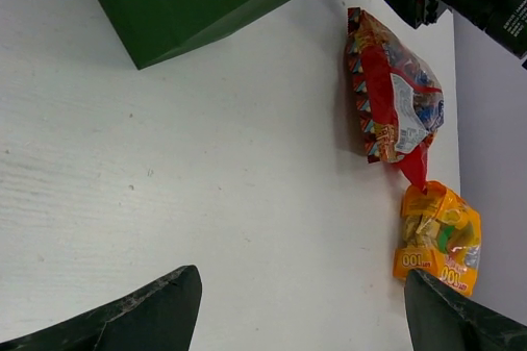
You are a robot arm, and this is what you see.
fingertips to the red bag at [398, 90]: 40.8 centimetres.
